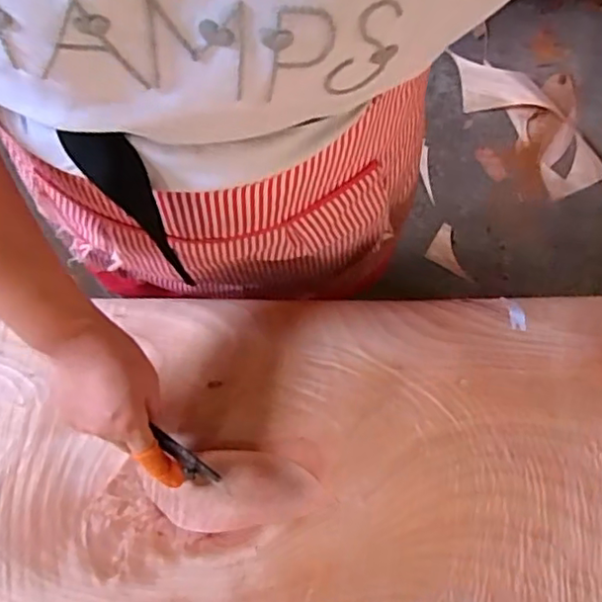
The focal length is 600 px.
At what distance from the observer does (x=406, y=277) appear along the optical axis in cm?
136.0

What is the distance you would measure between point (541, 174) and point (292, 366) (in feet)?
3.523

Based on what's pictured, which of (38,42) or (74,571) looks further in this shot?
(74,571)

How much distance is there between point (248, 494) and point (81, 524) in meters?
0.141

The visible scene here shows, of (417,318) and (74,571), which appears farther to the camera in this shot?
(417,318)

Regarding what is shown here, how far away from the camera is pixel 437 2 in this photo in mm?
241

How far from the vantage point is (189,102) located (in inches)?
10.39

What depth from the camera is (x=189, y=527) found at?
483 mm

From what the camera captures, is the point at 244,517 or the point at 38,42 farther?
the point at 244,517

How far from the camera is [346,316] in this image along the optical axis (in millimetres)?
554

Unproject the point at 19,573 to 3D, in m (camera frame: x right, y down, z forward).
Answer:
(-0.231, 0.225, 0.473)

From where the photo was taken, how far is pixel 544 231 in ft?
4.398

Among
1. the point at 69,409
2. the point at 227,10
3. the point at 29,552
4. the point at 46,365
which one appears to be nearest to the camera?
the point at 227,10

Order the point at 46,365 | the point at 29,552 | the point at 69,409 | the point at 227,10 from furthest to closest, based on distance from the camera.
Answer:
the point at 46,365
the point at 29,552
the point at 69,409
the point at 227,10

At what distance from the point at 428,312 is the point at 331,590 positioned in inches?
10.47

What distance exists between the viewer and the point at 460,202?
4.520 ft

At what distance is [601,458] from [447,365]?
0.154 m

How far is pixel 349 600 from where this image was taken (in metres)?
0.458

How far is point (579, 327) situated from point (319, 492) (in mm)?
284

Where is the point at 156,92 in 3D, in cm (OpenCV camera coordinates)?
(-5.9, -8.3, 26.0)

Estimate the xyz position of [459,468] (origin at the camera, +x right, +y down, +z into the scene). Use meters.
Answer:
(0.137, 0.145, 0.498)

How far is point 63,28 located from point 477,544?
45.5 centimetres

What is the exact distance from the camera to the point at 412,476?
0.493 m
